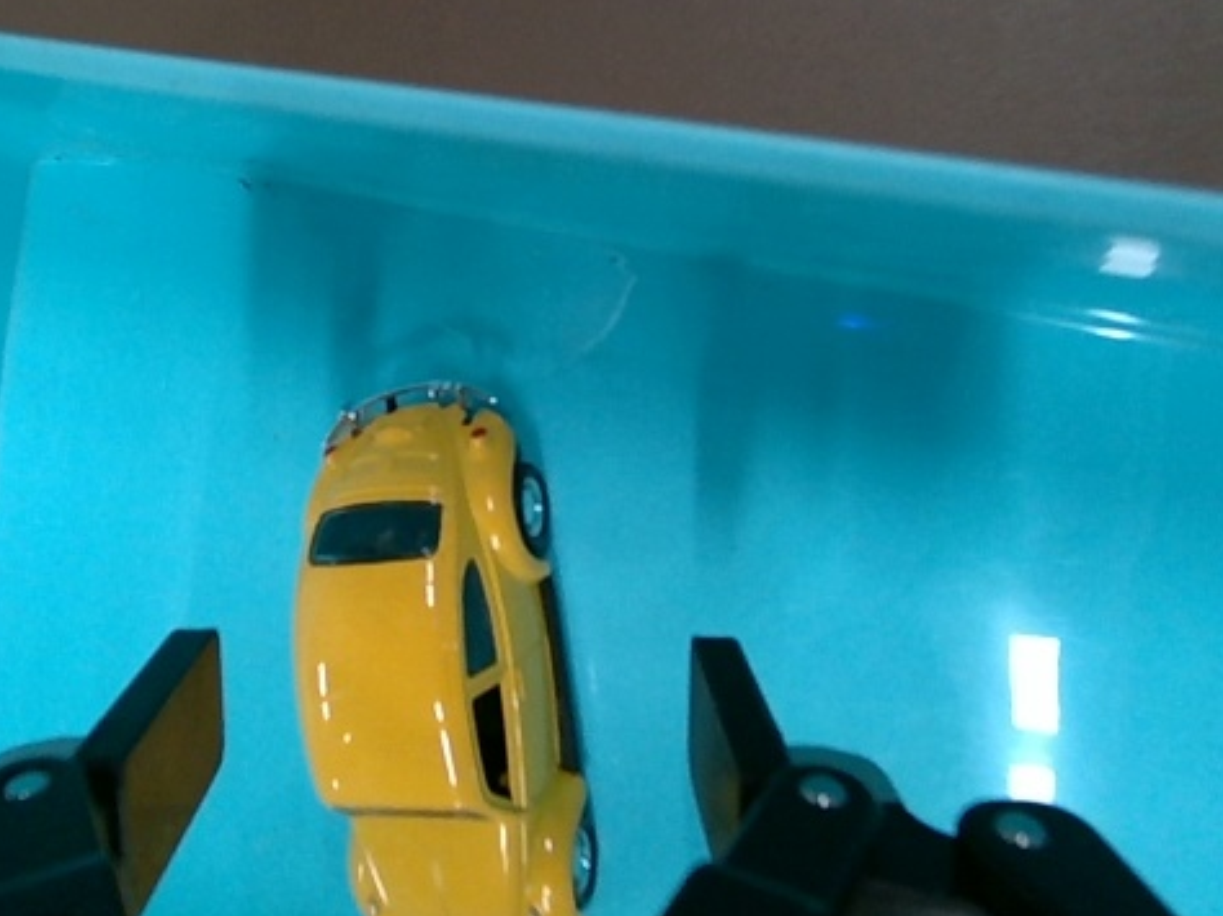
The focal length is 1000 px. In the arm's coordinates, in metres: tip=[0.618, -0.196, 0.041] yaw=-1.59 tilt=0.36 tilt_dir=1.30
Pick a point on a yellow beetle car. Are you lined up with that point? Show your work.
Yellow beetle car: pixel (427, 628)
Going straight down, the gripper lands at: (514, 624)
Gap right in the picture ≈ -0.012 m
Gap up in the picture ≈ 0.003 m
Picture right, in the arm's axes = (cos(yaw), sin(yaw)) = (cos(-1.59), sin(-1.59)) = (-0.019, -1.000)
Picture up, in the arm's axes = (-sin(yaw), cos(yaw)) = (1.000, -0.019)
Move = gap right × picture right + gap up × picture up = -0.012 × (-0.019, -1.000) + 0.003 × (1.000, -0.019) = (0.003, 0.012) m
Target = tip + move = (0.618, -0.196) + (0.003, 0.012) = (0.621, -0.184) m
Length of the move = √(0.003² + 0.012²) = 0.012 m
Lined up (within 0.02 m)? 0.012 < 0.02, so yes
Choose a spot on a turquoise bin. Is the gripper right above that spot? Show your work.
Turquoise bin: pixel (971, 437)
Going straight down, the gripper lands at: (514, 624)
Gap right in the picture ≈ 0.081 m
Gap up in the picture ≈ 0.036 m
Picture right, in the arm's axes = (cos(yaw), sin(yaw)) = (cos(-1.59), sin(-1.59)) = (-0.019, -1.000)
Picture up, in the arm's axes = (-sin(yaw), cos(yaw)) = (1.000, -0.019)
Move = gap right × picture right + gap up × picture up = 0.081 × (-0.019, -1.000) + 0.036 × (1.000, -0.019) = (0.034, -0.082) m
Target = tip + move = (0.618, -0.196) + (0.034, -0.082) = (0.652, -0.278) m
Length of the move = √(0.034² + (-0.082)²) = 0.089 m
Lined up (within 0.02 m)? 0.089 ≥ 0.02, so no
